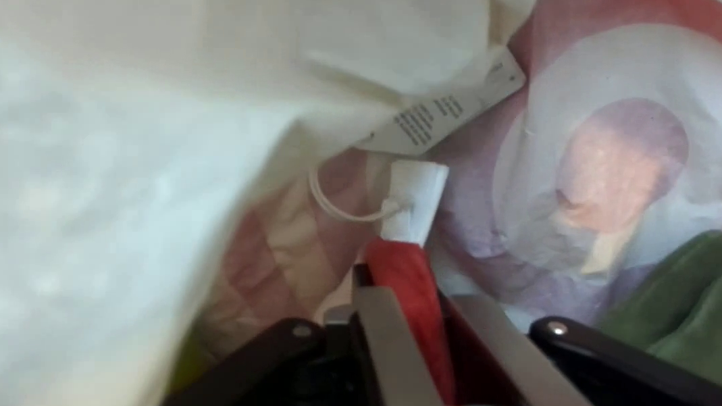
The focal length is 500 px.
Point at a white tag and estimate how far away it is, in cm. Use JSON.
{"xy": [421, 192], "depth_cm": 16.8}
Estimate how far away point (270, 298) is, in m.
0.200
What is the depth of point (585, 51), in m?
0.149
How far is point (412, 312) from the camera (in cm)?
13.1
